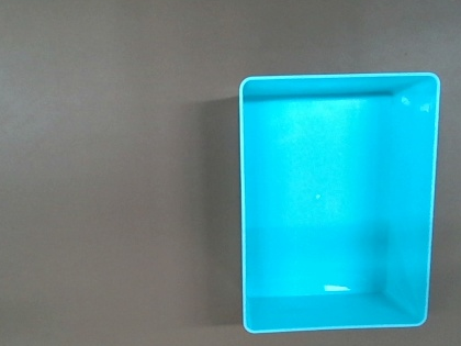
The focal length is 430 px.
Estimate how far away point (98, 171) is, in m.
0.61
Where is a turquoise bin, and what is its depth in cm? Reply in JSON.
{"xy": [339, 146], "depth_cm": 60.9}
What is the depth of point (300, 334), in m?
0.66
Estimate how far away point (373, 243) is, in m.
0.63
